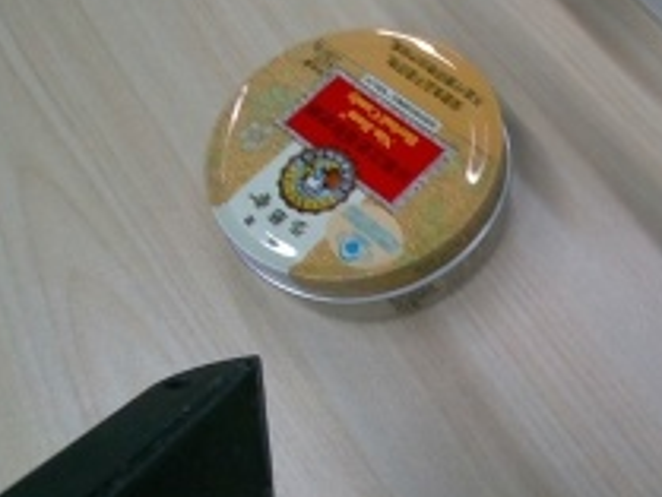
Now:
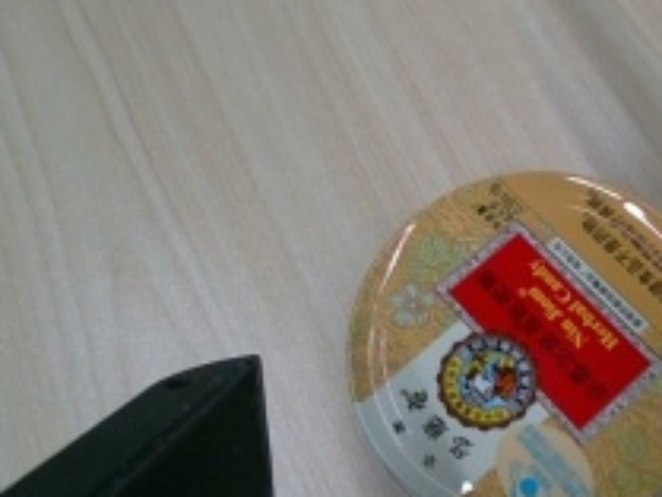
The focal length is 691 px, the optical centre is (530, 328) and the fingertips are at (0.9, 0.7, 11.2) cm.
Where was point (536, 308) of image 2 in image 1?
[354, 125]
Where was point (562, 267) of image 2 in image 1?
[372, 94]
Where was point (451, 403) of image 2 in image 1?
[289, 199]
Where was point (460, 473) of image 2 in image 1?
[299, 245]
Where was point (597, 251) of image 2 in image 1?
[399, 80]
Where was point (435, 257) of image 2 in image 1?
[272, 100]
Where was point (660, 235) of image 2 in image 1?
[448, 62]
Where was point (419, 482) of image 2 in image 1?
[266, 256]
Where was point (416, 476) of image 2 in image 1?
[263, 251]
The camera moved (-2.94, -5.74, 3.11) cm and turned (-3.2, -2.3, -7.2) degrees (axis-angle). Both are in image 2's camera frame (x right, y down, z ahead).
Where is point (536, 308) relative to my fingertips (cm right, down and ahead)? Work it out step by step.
Same point in image 1: (354, 125)
Lens distortion: small
With the camera's turn undone = (354, 125) rotated by (3.2, 2.3, 7.2) degrees = (410, 65)
Shift in y = 65 - 308 = -243 px
Pixels from centre = 65 - 328 = -263 px
Depth = (focal length · move down - pixels from centre · move ahead) / shift = (691 · (-5.74) - (-263) · 3.11) / (-243) = (-3966.34 - (-817.93)) / (-243) = -3148.41 / (-243) = 13.0 cm
Right of the camera = (x - centre x) · depth / focal length = (536 - 530) · 13.0 / 691 = 0.1 cm
Down from the camera = (y - centre y) · depth / focal length = (308 - 328) · 13.0 / 691 = -0.4 cm
From the fingertips = (right, down, depth) - fingertips = (0.1, -0.4, 13.0) - (0.9, 0.7, 11.2) = (-0.8, -1.1, 1.8) cm
Between the fingers? no
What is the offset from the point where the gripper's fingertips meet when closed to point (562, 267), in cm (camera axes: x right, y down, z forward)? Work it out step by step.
Same point in image 1: (372, 94)
Lens distortion: small
With the camera's turn undone = (372, 94) rotated by (3.2, 2.3, 7.2) degrees = (431, 36)
Shift in y = 36 - 267 = -231 px
Pixels from centre = 36 - 328 = -292 px
Depth = (focal length · move down - pixels from centre · move ahead) / shift = (691 · (-5.74) - (-292) · 3.11) / (-231) = (-3966.34 - (-908.12)) / (-231) = -3058.22 / (-231) = 13.2 cm
Right of the camera = (x - centre x) · depth / focal length = (562 - 530) · 13.2 / 691 = 0.6 cm
Down from the camera = (y - centre y) · depth / focal length = (267 - 328) · 13.2 / 691 = -1.2 cm
From the fingertips = (right, down, depth) - fingertips = (0.6, -1.2, 13.2) - (0.9, 0.7, 11.2) = (-0.3, -1.9, 2.0) cm
Between the fingers? no
